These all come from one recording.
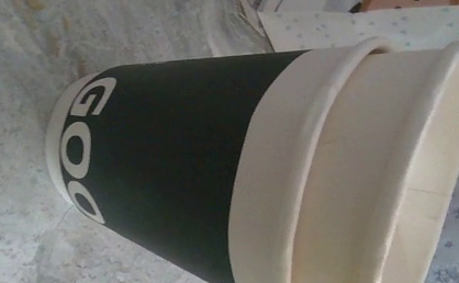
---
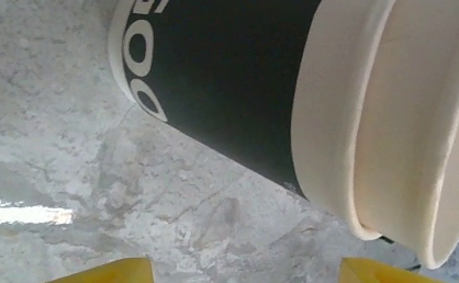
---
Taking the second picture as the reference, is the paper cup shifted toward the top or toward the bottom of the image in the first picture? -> toward the bottom
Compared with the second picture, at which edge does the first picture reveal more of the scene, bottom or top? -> top
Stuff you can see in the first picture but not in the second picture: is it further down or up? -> up
